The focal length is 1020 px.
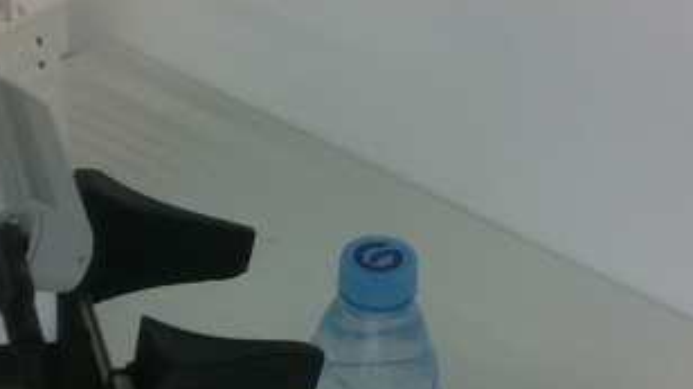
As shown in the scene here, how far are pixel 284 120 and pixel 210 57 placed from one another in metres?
0.08

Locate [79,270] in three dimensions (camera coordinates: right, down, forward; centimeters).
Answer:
(-7.6, 2.2, 28.9)

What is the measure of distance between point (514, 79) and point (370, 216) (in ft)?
0.45

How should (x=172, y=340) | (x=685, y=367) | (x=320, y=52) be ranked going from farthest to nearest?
(x=320, y=52) → (x=685, y=367) → (x=172, y=340)

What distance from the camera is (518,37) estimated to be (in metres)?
0.61

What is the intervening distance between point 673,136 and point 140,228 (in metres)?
0.33

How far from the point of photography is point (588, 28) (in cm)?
58.1

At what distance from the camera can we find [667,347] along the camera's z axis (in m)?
0.60

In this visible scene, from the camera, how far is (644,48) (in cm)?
56.5

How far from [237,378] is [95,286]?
93mm

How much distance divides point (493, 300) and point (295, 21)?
0.24m

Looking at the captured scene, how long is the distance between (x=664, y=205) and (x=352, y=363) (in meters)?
0.27

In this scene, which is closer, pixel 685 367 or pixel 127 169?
pixel 685 367

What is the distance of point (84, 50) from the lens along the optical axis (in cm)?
87.4

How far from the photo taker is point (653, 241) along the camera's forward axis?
0.62m

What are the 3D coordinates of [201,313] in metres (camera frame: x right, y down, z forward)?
(-0.087, 0.071, 0.604)

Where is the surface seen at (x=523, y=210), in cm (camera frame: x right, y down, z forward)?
(11.5, 1.1, 66.9)

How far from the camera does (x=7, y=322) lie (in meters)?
0.27

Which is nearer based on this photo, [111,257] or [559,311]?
[111,257]

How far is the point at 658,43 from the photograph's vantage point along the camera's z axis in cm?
55.9

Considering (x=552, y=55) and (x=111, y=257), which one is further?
(x=552, y=55)

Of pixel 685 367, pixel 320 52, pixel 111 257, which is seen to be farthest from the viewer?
pixel 320 52

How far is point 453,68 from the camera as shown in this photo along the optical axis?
2.139 ft
